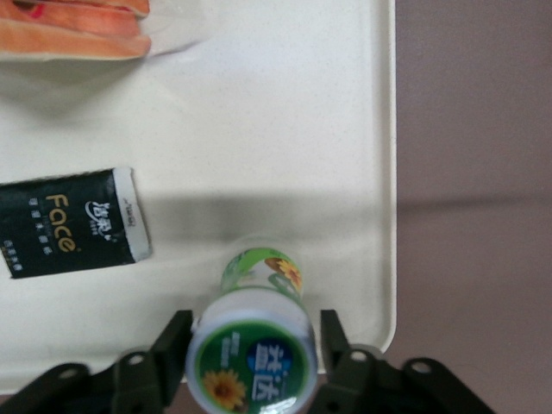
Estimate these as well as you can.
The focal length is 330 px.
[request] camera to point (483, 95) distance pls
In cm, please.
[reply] Around 19.2 cm
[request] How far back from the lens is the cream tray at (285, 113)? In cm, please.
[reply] Around 19.3 cm
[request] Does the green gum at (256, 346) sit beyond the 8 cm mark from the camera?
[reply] Yes
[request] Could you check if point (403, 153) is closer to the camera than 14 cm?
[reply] No
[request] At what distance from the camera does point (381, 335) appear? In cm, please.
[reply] Around 22.1 cm
